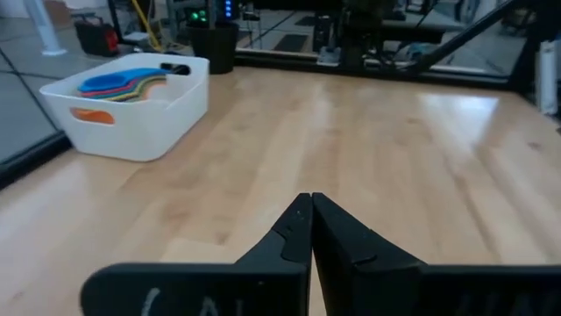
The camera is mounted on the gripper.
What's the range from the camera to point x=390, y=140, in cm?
42.7
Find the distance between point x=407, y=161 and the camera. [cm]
37.9
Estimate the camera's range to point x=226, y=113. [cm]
48.5
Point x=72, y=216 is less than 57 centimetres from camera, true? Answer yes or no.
yes
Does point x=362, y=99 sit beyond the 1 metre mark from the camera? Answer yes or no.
no
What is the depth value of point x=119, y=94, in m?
0.351
